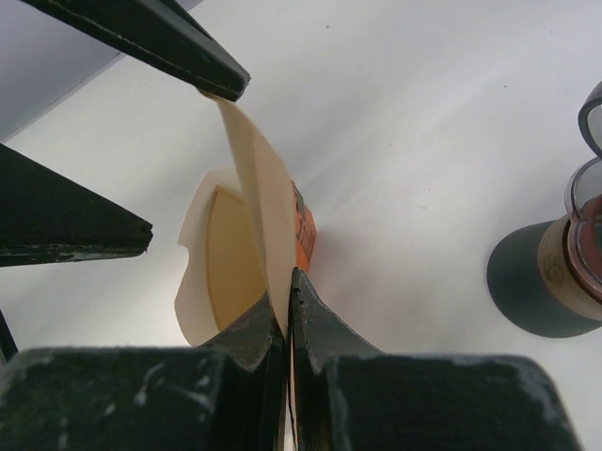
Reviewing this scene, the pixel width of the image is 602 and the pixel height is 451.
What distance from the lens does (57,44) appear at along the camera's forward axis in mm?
453

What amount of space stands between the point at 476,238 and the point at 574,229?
0.126 m

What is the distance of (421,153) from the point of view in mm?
350

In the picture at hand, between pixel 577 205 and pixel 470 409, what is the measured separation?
0.208m

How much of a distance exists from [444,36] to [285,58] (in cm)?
17.0

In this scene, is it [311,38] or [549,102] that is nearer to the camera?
[549,102]

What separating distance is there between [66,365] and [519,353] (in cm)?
33.4

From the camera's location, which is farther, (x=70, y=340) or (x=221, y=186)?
(x=70, y=340)

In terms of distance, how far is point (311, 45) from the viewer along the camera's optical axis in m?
0.406

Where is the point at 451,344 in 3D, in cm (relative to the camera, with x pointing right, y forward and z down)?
(12.3, 29.8, 9.4)

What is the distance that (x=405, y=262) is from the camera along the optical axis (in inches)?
12.70

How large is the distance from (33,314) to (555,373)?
469mm

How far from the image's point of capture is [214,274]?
0.806 ft

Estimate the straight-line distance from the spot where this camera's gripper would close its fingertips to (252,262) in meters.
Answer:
0.129

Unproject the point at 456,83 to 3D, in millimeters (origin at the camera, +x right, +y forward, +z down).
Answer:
(156, 367, -146)

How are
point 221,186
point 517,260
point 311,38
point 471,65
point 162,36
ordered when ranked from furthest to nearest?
point 311,38
point 471,65
point 517,260
point 221,186
point 162,36

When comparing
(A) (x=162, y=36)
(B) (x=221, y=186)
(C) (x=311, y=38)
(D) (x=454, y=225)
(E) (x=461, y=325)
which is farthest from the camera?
(C) (x=311, y=38)

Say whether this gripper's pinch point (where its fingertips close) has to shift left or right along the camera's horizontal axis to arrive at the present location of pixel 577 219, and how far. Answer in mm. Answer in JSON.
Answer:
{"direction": "right", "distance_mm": 149}

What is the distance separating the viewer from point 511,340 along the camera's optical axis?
0.293 metres

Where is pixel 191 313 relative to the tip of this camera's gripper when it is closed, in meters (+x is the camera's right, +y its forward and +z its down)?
(-0.073, 0.109, 0.039)

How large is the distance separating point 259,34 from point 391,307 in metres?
0.335

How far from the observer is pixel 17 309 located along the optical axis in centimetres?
36.5

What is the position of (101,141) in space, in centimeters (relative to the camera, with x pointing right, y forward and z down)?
(-22.4, 40.9, -9.8)

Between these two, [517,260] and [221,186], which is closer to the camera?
[221,186]

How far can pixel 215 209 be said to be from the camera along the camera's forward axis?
0.244 metres

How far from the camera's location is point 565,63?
1.166 feet

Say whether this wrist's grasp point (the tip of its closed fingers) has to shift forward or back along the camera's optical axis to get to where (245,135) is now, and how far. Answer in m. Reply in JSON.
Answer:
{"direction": "back", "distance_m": 0.058}
